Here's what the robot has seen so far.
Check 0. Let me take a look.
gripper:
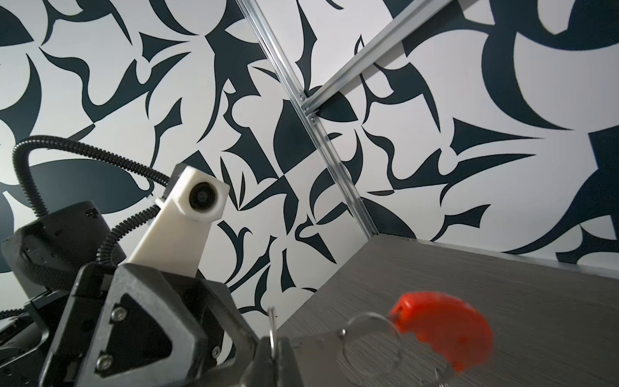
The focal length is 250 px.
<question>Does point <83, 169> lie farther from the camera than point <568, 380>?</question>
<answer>yes</answer>
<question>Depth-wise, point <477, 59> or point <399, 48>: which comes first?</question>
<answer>point <477, 59></answer>
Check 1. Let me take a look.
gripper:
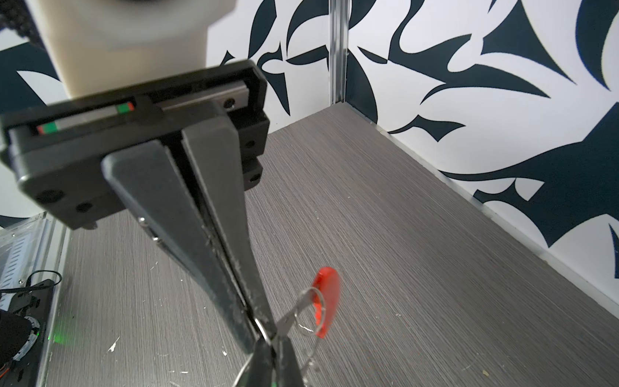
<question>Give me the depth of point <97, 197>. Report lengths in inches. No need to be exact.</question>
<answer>3 inches</answer>
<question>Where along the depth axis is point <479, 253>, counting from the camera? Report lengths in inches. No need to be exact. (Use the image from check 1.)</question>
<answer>15 inches</answer>
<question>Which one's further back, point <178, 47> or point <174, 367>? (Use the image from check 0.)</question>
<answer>point <178, 47></answer>
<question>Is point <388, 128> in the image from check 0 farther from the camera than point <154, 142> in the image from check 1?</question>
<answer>yes</answer>
